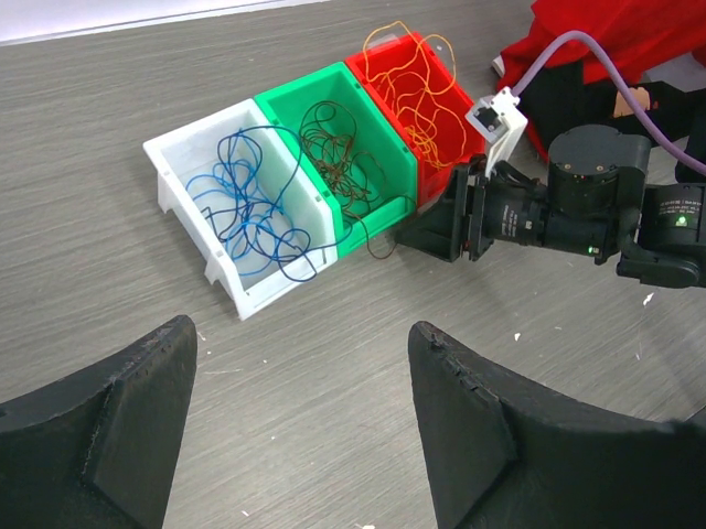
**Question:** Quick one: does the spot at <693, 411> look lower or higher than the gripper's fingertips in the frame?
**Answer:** lower

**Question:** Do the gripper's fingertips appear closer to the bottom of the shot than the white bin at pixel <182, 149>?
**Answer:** yes

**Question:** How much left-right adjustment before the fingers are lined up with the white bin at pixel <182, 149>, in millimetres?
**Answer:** left 116 millimetres

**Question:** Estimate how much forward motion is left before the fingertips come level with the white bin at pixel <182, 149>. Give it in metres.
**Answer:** 0.295 metres

